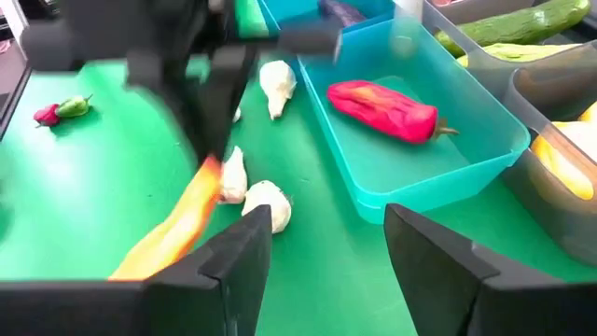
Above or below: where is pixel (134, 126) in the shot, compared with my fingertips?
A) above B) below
A)
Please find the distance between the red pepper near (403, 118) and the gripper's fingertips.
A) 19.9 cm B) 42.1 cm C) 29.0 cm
A)
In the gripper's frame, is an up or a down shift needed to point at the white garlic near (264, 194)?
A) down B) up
A)
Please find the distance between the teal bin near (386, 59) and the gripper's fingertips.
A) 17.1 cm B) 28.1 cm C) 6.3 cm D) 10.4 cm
B)
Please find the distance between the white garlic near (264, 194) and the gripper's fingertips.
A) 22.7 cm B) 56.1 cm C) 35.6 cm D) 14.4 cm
D)
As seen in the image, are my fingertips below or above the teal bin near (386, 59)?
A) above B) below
B)
